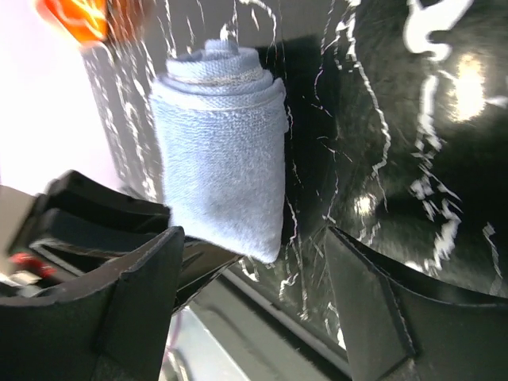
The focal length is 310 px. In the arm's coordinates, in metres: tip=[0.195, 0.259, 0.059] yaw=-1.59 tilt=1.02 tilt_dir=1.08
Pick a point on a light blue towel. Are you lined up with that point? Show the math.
Light blue towel: pixel (217, 105)
Where the gripper would land if lowered straight down: (324, 205)
Offset right in the picture ≈ -0.013 m
Offset up in the picture ≈ 0.060 m
Picture right, in the arm's axes = (cos(yaw), sin(yaw)) = (cos(-1.59), sin(-1.59)) = (-0.019, -1.000)
Picture up, in the arm's axes = (-sin(yaw), cos(yaw)) = (1.000, -0.019)
Move = offset right · picture right + offset up · picture up = -0.013 · (-0.019, -1.000) + 0.060 · (1.000, -0.019) = (0.060, 0.012) m
Goal = tip + move = (0.195, 0.259) + (0.060, 0.012) = (0.255, 0.271) m
Length of the move = √(0.060² + 0.012²) = 0.061 m
Lined up (within 0.02 m)? 0.061 ≥ 0.02, so no
